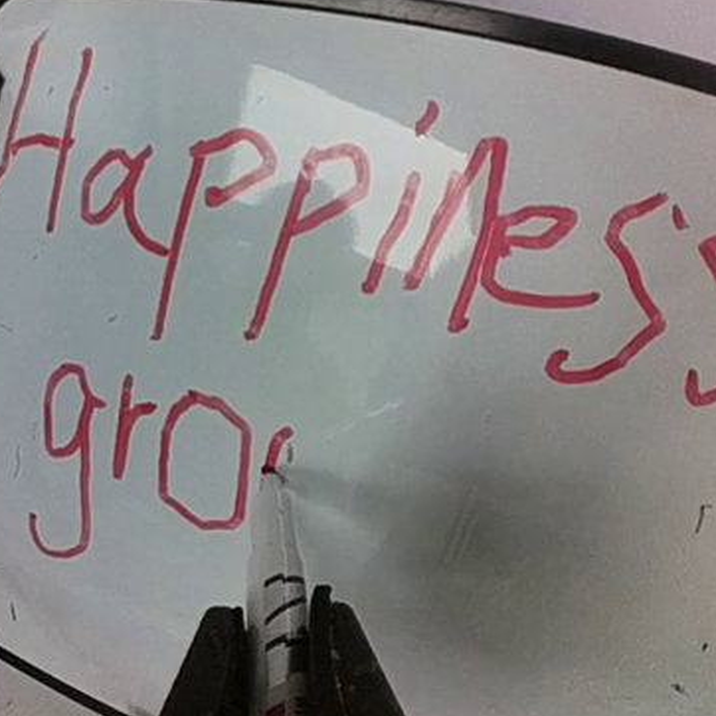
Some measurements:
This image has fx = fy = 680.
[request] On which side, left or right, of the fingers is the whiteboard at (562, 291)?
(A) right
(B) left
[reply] (A) right
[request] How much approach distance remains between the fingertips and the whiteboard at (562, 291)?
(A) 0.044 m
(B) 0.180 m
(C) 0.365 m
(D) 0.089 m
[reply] (A) 0.044 m
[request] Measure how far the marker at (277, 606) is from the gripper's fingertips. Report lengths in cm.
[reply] 0.8 cm
